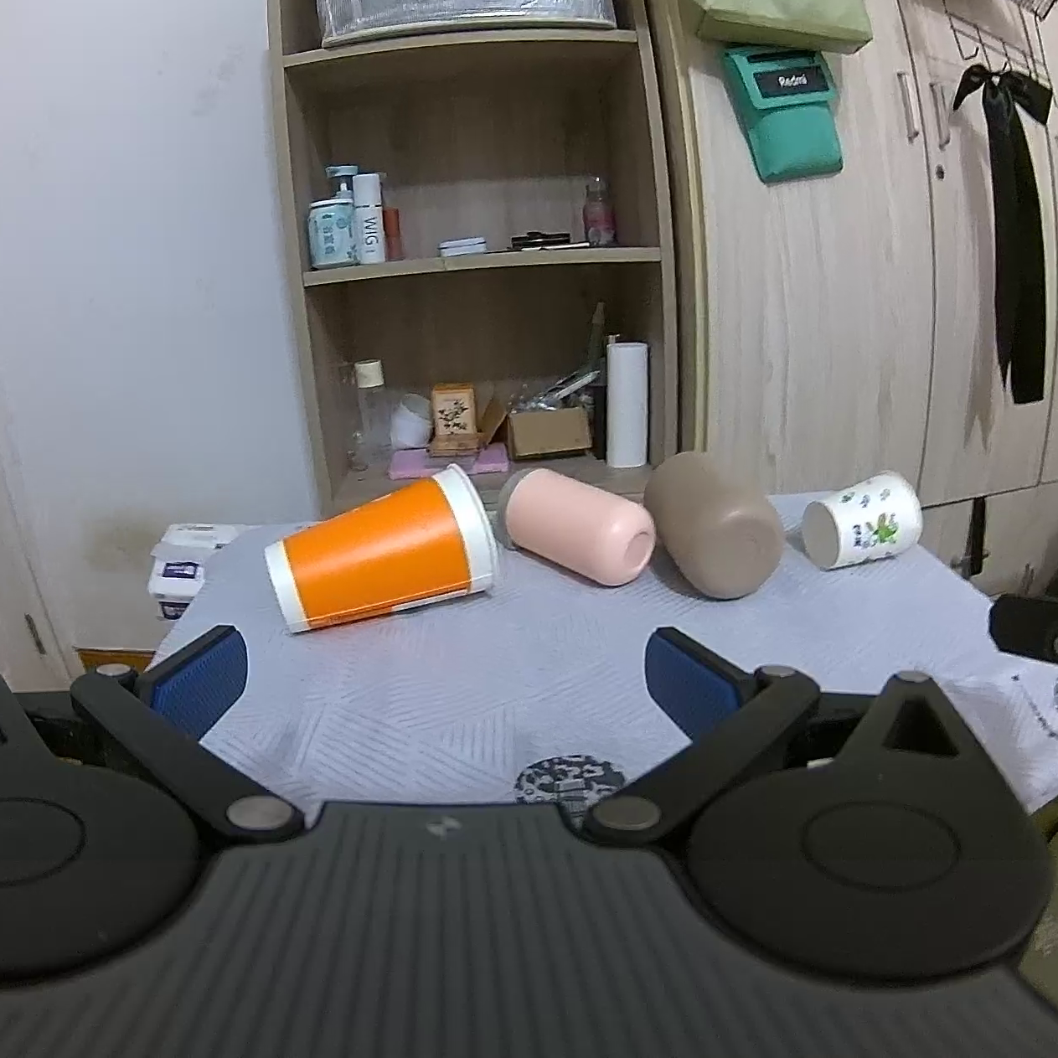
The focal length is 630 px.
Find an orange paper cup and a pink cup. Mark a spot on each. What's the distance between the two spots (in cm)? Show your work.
Orange paper cup: at (420, 545), depth ≈ 38.6 cm
Pink cup: at (596, 534), depth ≈ 41.2 cm
Gap in the image plane ≈ 11.8 cm
Depth gap = 41.2 - 38.6 = 2.6 cm
Distance = √(gap in the image plane² + depth gap²) = √(11.8² + 2.6²) = 12.1 cm
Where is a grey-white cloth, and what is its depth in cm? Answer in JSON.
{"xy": [433, 704], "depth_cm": 32.5}
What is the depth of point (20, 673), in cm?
119.1
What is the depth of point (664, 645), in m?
0.134
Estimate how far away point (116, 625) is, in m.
1.368
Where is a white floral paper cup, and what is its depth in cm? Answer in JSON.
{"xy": [875, 518], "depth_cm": 38.2}
